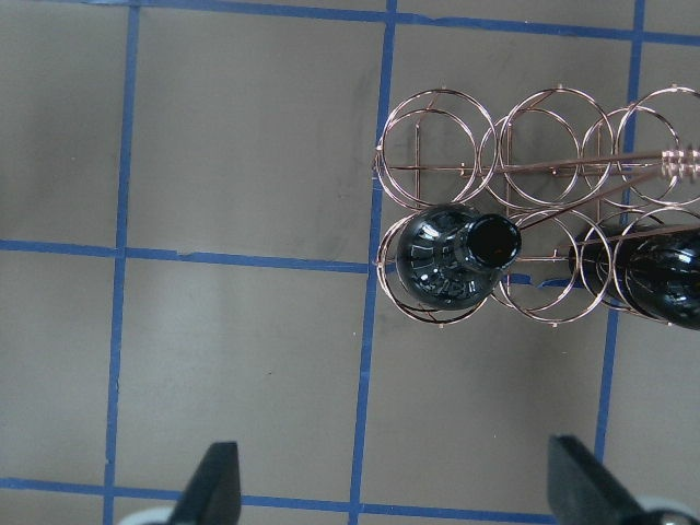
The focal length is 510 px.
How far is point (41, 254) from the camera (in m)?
0.49
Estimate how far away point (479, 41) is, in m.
0.48
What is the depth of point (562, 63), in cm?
48.3
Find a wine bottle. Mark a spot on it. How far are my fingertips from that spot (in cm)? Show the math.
Where the fingertips would meet: at (390, 449), depth ≈ 16.0 cm
Wine bottle: at (455, 251), depth ≈ 26.4 cm
Ahead = object depth - fingertip depth = 26.4 - 16.0 = 10.4 cm
Right of the fingertips ≈ 4.1 cm
Down from the fingertips ≈ -6.4 cm
Straight-line distance = √(ahead² + right² + down²) = √(10.4² + 4.1² + (-6.4)²) = 12.9 cm
